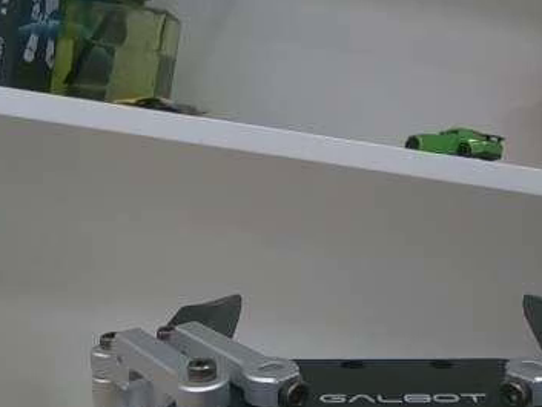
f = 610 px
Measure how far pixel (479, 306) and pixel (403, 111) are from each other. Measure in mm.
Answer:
231 mm
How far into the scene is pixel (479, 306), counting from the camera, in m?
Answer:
0.652 m
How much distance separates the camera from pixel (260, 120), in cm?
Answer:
64.8 cm
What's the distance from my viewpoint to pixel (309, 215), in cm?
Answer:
65.5 cm
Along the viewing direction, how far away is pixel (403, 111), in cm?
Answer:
63.7 cm
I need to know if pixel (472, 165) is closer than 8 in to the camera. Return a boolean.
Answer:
False
